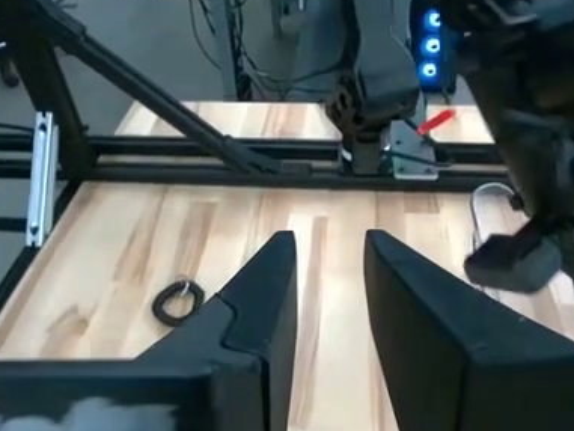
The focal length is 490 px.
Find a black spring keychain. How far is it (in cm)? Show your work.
Pixel: (183, 288)
Endpoints: (159, 320), (196, 283)
Apparent size = sqrt((196 - 159)^2 + (320 - 283)^2) = 52 px
True size ≈ 4.9 cm
Depth = focal length * true size / apparent size = 490 * 4.9 / 52 = 46.2 cm
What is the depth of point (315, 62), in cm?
236.2
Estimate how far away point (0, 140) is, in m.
0.679
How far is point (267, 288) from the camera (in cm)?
7.6
